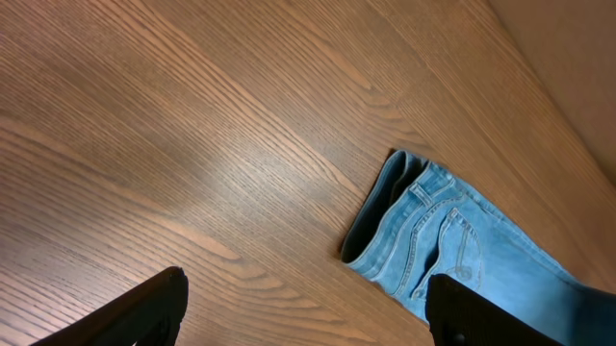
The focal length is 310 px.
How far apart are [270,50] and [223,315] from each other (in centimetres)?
32.4

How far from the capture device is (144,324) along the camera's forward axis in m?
0.072

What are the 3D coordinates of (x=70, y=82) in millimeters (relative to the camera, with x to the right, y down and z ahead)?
(-232, -90, 302)

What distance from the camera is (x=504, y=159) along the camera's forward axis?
541 mm

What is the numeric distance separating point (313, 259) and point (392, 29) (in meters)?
0.336

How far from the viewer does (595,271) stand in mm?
673

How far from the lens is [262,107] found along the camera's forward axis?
0.375m

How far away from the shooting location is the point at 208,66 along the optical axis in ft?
1.144

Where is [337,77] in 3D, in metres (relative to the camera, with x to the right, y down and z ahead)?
(0.037, -0.127, 0.410)

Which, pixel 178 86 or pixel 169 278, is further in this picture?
pixel 178 86

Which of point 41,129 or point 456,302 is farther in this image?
point 41,129

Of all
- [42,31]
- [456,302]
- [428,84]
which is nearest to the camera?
[456,302]

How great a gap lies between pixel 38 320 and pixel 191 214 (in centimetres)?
17.3

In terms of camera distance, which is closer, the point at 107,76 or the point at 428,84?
the point at 107,76

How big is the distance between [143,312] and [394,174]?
41.3 centimetres

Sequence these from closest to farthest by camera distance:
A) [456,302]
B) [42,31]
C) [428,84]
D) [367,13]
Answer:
[456,302] → [42,31] → [367,13] → [428,84]

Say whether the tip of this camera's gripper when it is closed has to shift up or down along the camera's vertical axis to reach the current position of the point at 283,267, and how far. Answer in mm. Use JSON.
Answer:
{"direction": "down", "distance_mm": 86}

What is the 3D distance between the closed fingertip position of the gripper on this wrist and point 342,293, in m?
0.367

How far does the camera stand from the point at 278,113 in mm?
383

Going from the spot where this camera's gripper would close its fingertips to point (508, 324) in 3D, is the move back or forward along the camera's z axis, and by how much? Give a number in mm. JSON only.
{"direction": "back", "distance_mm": 33}

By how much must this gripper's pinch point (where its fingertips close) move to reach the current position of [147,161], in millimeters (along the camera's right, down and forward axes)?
(-171, -46, 237)

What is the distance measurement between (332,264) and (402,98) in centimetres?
25.6

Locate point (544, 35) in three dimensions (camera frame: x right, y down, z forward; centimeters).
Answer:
(37.1, -21.9, 48.7)

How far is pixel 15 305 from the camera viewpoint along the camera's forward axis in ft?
0.976

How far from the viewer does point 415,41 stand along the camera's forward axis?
1.487 feet

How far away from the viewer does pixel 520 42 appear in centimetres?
52.6

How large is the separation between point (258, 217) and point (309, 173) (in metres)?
0.085
